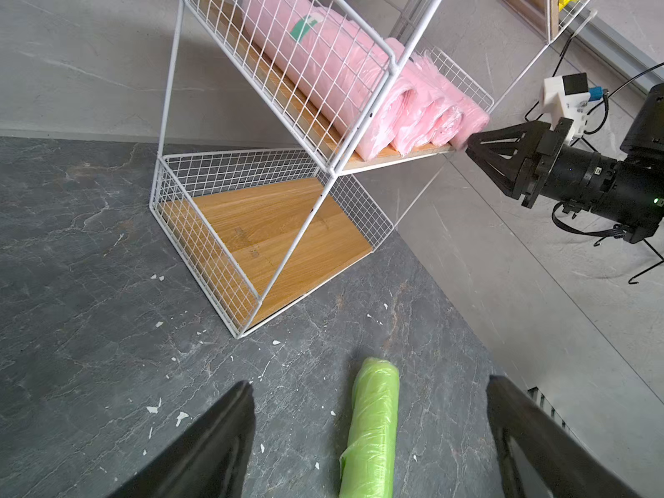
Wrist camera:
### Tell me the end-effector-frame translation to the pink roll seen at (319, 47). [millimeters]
left by 36 mm / up by 111 mm / forward by 160 mm

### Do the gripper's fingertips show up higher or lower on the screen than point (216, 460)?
higher

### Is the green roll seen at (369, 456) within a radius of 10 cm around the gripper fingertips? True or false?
false

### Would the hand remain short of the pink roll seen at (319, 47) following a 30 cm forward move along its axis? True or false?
false

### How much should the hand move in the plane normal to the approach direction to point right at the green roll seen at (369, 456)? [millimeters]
left by 3 mm / down by 226 mm

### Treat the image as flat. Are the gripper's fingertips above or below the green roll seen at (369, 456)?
above

